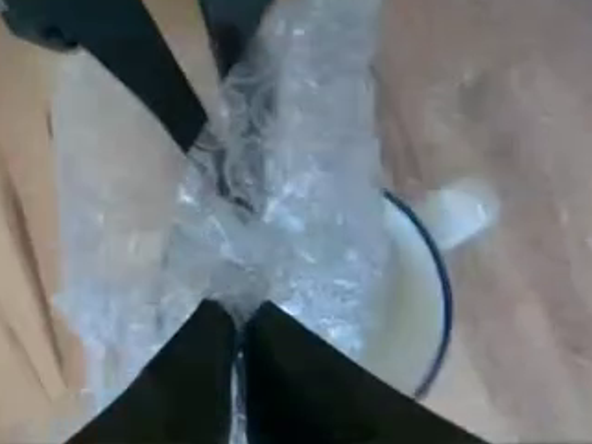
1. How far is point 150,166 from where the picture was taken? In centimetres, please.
It's 27.2 cm away.
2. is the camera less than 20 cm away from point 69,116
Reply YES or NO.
NO
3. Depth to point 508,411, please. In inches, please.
10.1 in from the camera.
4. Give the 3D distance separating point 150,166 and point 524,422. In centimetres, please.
Around 19.0 cm.
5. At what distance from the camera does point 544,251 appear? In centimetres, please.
26.3 cm or so.
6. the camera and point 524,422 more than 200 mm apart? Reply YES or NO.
YES
